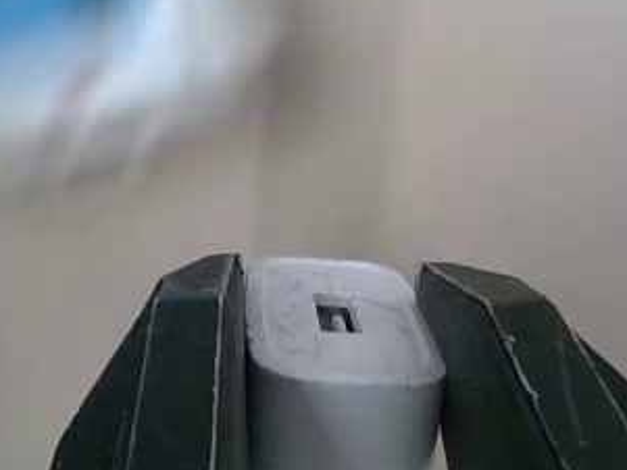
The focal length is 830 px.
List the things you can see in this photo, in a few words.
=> Gripper jaws, a held object with a small slot, a blurry blue and white shape, a plain surface
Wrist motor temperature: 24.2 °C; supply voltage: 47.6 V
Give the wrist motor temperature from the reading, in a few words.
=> 24.2 °C
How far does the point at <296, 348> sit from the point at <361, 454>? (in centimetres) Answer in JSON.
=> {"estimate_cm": 1.3}
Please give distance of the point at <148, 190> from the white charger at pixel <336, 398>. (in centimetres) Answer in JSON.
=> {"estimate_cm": 8.1}
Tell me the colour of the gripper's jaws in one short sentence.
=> The jaws are a very dark, blackish green.
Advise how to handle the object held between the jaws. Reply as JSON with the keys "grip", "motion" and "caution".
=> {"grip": "hold it firmly by its two opposite sides without squeezing hard", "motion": "move slowly and keep it level", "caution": "keep the small opening on its end clear and undamaged"}
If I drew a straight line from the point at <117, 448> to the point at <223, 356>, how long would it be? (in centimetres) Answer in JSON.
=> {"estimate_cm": 1.3}
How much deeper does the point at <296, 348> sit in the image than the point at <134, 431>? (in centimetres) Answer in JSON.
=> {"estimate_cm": 2.3}
